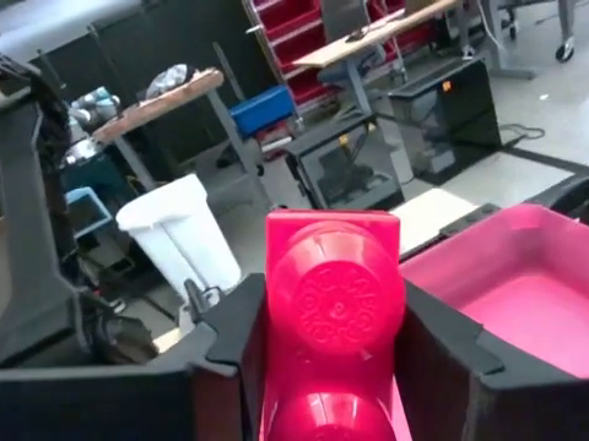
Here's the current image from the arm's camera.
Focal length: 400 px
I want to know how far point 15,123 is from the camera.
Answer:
14.8in.
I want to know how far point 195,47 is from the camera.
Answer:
158.4in.
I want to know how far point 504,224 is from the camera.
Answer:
11.6in.
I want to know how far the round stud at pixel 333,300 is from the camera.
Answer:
2.9in.
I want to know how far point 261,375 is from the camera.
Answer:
3.0in.
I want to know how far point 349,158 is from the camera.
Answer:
81.4in.
